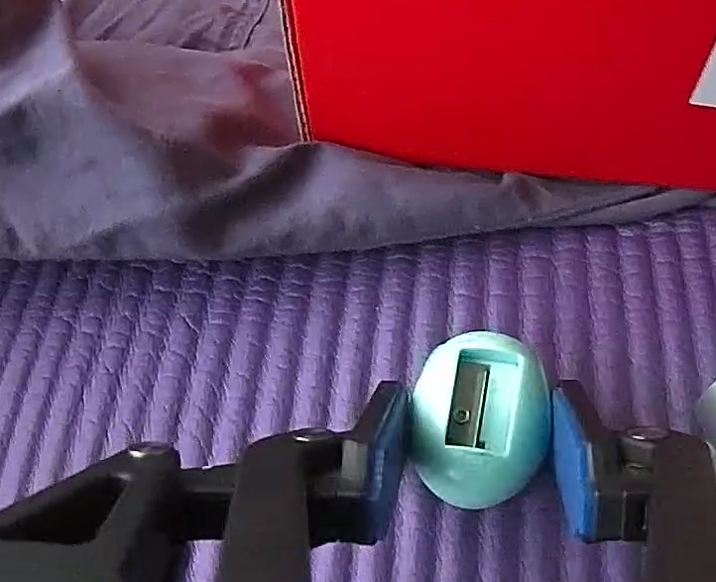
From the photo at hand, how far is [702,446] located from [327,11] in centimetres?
12.2

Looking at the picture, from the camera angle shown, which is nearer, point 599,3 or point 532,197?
point 599,3

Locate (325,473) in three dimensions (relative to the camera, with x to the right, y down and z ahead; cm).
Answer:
(-0.5, 2.6, 10.5)

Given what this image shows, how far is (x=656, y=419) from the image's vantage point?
0.552 feet

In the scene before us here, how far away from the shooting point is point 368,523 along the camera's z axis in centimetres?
10.2

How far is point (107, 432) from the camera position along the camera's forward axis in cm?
17.6

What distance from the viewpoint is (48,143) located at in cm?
17.2

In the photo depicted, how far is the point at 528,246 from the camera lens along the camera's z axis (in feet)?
0.652

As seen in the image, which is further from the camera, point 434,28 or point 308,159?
point 308,159

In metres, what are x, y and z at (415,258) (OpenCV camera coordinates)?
(0.015, -0.009, 0.199)

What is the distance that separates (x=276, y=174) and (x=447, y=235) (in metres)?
0.048

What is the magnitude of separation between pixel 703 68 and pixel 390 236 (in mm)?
89

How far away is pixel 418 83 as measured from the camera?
0.177 metres

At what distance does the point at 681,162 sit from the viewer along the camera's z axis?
0.186 meters

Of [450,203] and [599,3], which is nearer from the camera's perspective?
[599,3]

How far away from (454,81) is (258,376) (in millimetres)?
87

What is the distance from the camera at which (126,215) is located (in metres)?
0.177
